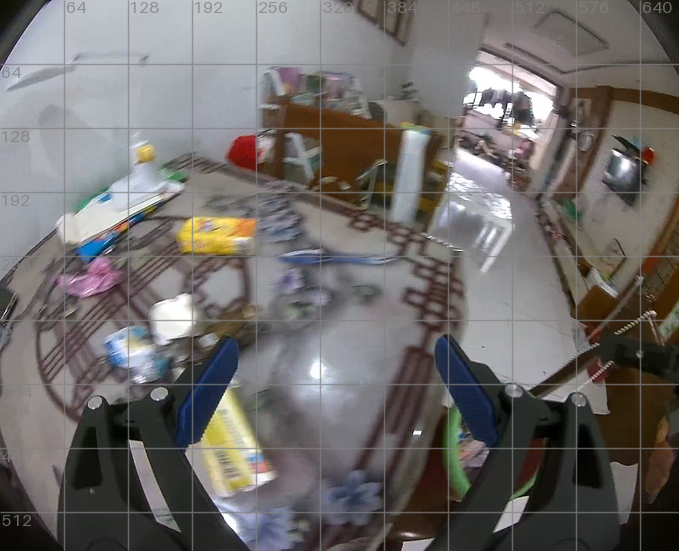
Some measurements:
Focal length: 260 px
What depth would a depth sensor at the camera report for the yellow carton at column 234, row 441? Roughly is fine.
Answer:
About 187 millimeters
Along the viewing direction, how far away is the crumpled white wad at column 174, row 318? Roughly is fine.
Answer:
About 218 millimeters
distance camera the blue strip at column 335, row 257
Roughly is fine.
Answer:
About 444 millimeters
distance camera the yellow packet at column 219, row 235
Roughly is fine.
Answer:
About 386 millimeters
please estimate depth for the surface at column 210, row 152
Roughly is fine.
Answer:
About 846 millimeters
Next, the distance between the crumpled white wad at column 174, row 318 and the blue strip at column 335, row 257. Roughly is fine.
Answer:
About 283 millimeters
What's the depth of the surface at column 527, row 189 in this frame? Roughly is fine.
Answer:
About 3534 millimeters
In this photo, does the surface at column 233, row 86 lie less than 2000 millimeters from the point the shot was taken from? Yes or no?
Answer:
Yes
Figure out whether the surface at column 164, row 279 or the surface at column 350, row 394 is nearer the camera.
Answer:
The surface at column 350, row 394
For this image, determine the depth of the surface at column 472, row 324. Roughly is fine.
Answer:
About 1343 millimeters
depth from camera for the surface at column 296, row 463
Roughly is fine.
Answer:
About 204 millimeters
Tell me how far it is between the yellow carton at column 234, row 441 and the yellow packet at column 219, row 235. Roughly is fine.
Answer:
About 304 millimeters
